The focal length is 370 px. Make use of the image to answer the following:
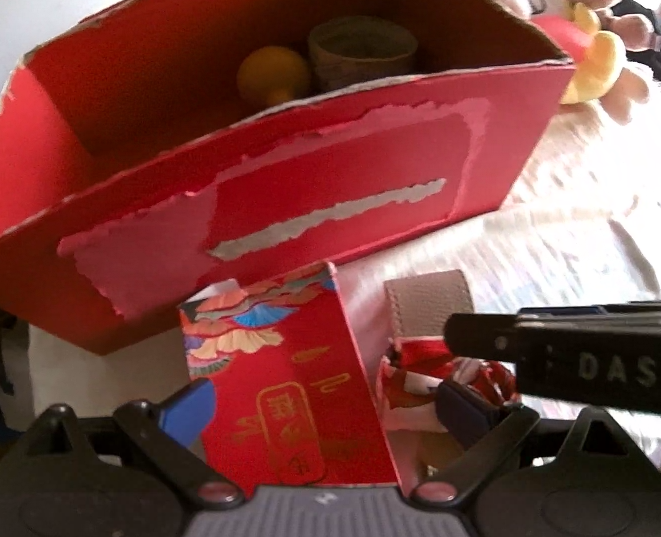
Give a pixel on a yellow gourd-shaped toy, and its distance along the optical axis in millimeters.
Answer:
[274, 76], 240 millimeters

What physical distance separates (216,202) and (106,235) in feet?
0.143

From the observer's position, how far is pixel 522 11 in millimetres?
228

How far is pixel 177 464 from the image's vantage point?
0.211 ft

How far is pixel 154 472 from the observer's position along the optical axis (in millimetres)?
65

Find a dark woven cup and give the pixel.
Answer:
(362,55)

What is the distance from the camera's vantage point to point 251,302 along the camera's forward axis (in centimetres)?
17.6

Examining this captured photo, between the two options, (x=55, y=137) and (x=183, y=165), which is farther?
(x=55, y=137)

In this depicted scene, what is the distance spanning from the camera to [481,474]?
0.201ft

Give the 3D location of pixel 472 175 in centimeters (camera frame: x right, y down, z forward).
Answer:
(7.6, -5.1, 18.7)

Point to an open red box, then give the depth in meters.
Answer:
(267, 180), 0.132 meters

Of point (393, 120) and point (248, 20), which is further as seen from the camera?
point (248, 20)

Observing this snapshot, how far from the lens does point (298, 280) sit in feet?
0.585

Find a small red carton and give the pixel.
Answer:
(287, 386)

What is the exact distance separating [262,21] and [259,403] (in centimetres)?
26.5

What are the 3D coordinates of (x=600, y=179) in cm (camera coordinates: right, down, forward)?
(23.6, -8.2, 25.7)

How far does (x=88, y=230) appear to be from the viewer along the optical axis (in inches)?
4.41

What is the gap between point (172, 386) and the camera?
196 mm

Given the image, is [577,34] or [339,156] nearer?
[339,156]

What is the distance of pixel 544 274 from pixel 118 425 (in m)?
0.247

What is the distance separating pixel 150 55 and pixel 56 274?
0.194 meters
